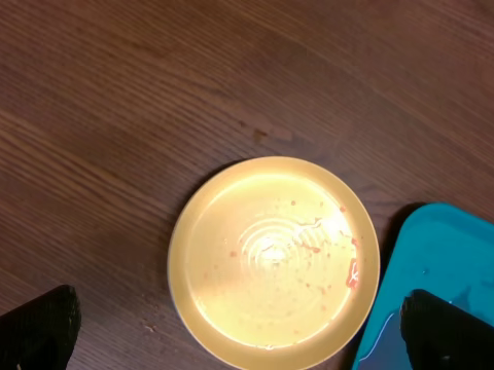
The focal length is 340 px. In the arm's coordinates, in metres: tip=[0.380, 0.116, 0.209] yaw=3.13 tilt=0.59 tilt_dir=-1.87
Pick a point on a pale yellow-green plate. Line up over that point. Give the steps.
Pale yellow-green plate: pixel (272, 261)
Where the gripper would land: (198, 247)
Gap right in the picture ~ 0.067 m
Gap up in the picture ~ -0.013 m
Picture right, in the arm's axes = (cos(yaw), sin(yaw)) = (cos(3.13), sin(3.13)) = (-1.000, 0.012)
Picture up, in the arm's axes = (-sin(yaw), cos(yaw)) = (-0.012, -1.000)
Move = gap right * picture right + gap up * picture up = 0.067 * (-1.000, 0.012) + (-0.013) * (-0.012, -1.000) = (-0.067, 0.014) m
Goal = tip + move = (0.380, 0.116) + (-0.067, 0.014) = (0.313, 0.130) m
Length of the move = sqrt((-0.067)**2 + 0.014**2) = 0.068 m
Lined up before moving (within 0.02 m)? 0.068 >= 0.02, so no
